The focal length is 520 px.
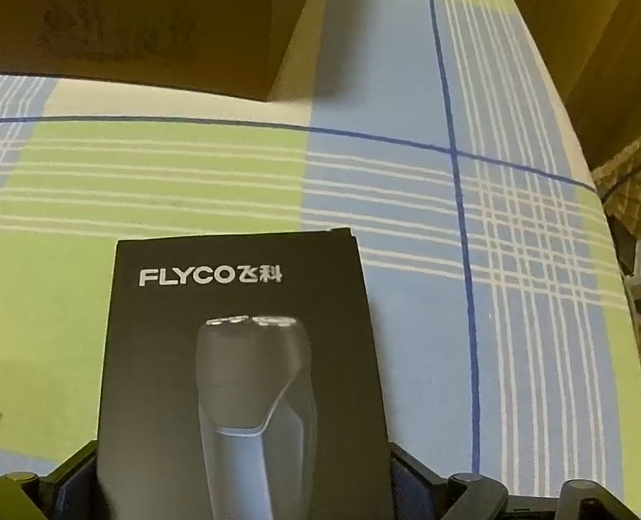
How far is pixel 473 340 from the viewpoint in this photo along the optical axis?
0.678ft

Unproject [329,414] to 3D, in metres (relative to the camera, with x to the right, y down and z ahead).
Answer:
(0.003, 0.036, 0.118)

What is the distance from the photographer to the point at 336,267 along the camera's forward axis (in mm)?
141

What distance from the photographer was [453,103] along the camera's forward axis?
28.6 centimetres

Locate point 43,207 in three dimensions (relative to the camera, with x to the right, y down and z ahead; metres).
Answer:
(-0.126, -0.027, 0.217)

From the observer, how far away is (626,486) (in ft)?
0.58

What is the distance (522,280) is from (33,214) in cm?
22.4

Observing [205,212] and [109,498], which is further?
[205,212]

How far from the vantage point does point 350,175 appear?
0.805 feet

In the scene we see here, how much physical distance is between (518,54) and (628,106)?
57.2cm

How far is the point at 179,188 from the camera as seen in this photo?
0.755 feet

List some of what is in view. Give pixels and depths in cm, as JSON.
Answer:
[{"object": "shaver carton", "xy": [245, 395], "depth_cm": 11.7}, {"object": "tablecloth", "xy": [385, 178], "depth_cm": 24.7}]

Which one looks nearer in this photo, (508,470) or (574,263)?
(508,470)

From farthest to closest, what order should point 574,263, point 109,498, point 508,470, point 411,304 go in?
point 574,263 → point 411,304 → point 508,470 → point 109,498

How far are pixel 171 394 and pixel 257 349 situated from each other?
23mm

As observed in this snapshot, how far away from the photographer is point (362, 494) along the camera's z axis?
0.355 feet

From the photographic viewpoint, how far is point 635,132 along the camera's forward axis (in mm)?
780

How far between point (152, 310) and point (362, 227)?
0.396 ft
